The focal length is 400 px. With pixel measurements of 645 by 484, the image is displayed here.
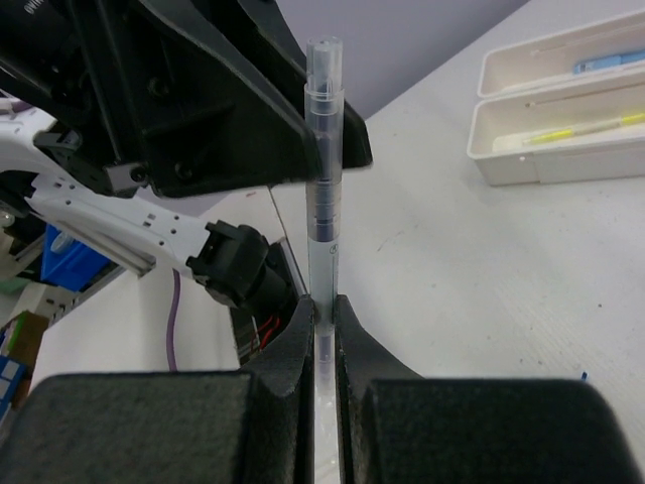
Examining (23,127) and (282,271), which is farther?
(282,271)

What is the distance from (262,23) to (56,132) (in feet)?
0.710

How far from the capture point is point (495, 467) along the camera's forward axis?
0.030 m

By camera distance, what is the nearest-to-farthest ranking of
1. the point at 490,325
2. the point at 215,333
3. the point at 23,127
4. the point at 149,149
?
1. the point at 149,149
2. the point at 23,127
3. the point at 490,325
4. the point at 215,333

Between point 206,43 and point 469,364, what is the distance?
37.0cm

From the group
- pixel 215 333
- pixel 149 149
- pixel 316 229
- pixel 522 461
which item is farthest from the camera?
pixel 215 333

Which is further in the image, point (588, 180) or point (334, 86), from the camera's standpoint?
point (588, 180)

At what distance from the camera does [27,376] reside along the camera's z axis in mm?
2022

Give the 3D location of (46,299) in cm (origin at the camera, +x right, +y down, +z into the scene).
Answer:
(-168.9, 30.8, 233.3)

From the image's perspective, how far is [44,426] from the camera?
32 mm

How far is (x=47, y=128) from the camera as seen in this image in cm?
27.9

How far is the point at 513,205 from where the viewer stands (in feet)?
1.508

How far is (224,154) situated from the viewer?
129 millimetres

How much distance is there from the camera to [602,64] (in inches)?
18.87

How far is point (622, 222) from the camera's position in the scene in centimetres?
38.8

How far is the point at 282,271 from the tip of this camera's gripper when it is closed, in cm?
43.1

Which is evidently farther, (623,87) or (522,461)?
(623,87)

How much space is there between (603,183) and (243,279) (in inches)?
16.07

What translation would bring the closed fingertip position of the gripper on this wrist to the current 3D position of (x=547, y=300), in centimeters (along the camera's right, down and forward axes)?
(21.4, 3.4, 23.5)

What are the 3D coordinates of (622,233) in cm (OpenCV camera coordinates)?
(28.5, -1.4, 38.3)

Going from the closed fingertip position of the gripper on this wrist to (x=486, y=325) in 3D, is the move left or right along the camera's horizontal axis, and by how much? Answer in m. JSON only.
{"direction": "right", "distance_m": 0.160}

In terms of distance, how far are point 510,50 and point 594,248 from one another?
288 millimetres

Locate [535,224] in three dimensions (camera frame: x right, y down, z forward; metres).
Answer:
(0.226, -0.026, 0.433)

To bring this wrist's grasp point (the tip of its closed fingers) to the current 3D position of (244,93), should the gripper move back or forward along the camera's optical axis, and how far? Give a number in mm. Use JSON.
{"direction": "back", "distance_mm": 39}

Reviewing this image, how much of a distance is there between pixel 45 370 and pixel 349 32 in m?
0.842

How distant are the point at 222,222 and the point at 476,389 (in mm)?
454

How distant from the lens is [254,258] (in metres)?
0.470
